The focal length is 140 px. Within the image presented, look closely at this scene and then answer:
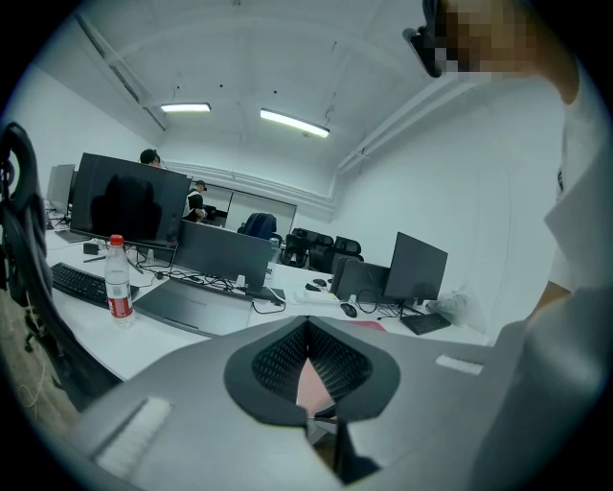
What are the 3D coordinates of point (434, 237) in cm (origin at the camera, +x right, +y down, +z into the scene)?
(126.9, -7.3, 113.4)

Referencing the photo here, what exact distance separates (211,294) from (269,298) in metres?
0.246

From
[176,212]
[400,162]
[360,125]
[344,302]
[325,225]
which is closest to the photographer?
[176,212]

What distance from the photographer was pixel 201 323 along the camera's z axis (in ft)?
1.052

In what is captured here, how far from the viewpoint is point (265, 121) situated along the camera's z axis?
2536 mm

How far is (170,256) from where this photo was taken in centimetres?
57.4

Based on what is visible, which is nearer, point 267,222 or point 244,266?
point 244,266

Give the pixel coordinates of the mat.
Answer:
[369,326]

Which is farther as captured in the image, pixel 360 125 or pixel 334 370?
pixel 360 125

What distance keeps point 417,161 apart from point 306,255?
2.411 metres

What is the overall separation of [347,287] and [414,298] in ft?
1.518

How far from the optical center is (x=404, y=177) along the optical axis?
5.392 feet

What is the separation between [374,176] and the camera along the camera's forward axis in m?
2.341

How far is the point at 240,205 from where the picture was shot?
3.531 metres

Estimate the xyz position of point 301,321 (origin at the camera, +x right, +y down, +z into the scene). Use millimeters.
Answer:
(-3, 55, 97)

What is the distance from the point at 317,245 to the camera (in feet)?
7.035

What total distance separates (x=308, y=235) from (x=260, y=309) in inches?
94.06

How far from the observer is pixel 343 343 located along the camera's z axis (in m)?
0.069
